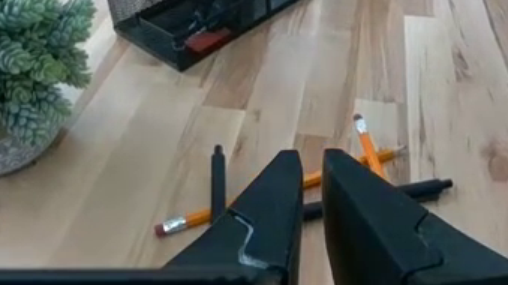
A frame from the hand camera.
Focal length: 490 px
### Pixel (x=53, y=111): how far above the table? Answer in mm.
54 mm

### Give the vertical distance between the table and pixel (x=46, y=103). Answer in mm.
59 mm

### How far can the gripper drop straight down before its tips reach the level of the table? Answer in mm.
187 mm

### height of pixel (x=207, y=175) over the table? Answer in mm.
0 mm

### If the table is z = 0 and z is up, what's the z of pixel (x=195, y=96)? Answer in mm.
0 mm

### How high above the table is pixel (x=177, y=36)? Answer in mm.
15 mm

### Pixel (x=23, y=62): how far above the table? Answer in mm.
95 mm

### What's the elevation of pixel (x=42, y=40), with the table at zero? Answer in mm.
92 mm

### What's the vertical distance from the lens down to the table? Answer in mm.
272 mm

